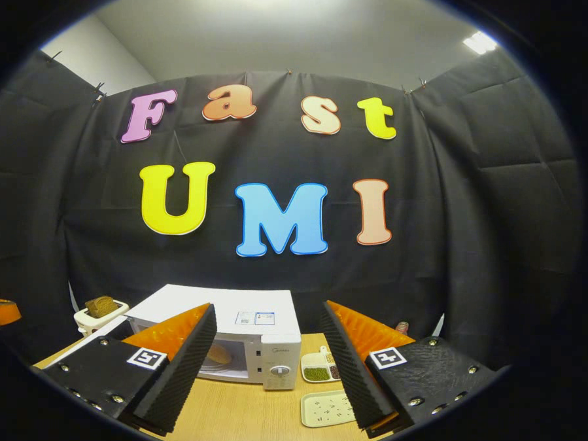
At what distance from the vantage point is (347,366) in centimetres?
7.8

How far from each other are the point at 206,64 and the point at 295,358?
8.482ft

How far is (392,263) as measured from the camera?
81.9 centimetres

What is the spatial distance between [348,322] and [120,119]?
1.19 m

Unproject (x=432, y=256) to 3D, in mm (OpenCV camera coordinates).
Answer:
(627, 178, 777)

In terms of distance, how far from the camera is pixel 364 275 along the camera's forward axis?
79.9 centimetres

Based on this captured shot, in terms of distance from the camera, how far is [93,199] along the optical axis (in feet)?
1.93

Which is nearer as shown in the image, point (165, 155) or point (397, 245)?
point (165, 155)

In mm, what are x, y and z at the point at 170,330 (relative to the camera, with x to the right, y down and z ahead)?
(-70, 75, 92)

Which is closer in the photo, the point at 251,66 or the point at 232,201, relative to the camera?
the point at 232,201

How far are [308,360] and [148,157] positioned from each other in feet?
3.38

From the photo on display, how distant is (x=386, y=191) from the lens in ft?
2.74

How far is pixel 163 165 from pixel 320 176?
630mm

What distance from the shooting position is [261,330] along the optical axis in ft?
1.21

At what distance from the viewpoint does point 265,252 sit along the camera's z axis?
29.46 inches

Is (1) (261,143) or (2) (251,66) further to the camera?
(2) (251,66)

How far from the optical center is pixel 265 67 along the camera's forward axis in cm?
157.6

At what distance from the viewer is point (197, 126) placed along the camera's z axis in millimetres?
722

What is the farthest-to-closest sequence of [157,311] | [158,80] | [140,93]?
1. [158,80]
2. [140,93]
3. [157,311]

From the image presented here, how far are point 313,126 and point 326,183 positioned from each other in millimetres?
289

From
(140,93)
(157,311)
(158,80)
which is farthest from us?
(158,80)

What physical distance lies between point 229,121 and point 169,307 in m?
0.79

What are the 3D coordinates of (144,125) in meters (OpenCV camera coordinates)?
(-0.646, -0.482, 0.658)
